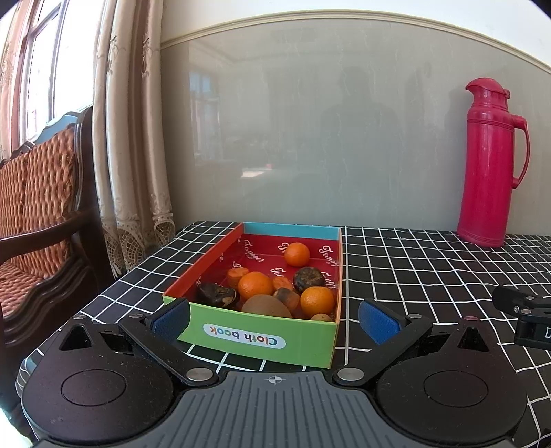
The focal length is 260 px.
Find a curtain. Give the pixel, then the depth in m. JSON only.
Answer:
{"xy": [134, 137], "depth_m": 0.537}

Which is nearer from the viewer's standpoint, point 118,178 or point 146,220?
point 118,178

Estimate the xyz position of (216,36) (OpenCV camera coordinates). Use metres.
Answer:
(-0.153, -0.523, 0.502)

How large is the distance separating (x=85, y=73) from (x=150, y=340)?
4.039 ft

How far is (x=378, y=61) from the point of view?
17.75 inches

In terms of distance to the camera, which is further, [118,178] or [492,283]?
[118,178]

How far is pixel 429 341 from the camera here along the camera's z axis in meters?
0.075

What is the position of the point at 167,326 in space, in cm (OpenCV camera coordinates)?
(-4.6, 3.8, 9.8)

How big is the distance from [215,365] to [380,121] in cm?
56.0

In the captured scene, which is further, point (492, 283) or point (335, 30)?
point (335, 30)

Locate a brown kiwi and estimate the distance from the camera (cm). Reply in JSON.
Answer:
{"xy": [266, 306], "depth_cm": 23.2}

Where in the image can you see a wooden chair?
[37, 206]

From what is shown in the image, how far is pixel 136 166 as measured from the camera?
1.849 ft

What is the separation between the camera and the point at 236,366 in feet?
0.693

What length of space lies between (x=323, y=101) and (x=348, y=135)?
0.098 meters

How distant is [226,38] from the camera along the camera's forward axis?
501 mm

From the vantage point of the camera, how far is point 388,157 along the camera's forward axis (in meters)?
0.526

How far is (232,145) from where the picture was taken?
0.600m

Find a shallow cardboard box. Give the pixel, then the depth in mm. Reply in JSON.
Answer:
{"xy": [261, 339], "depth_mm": 204}

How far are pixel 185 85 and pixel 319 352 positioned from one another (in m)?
0.681

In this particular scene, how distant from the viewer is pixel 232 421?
4.4 cm
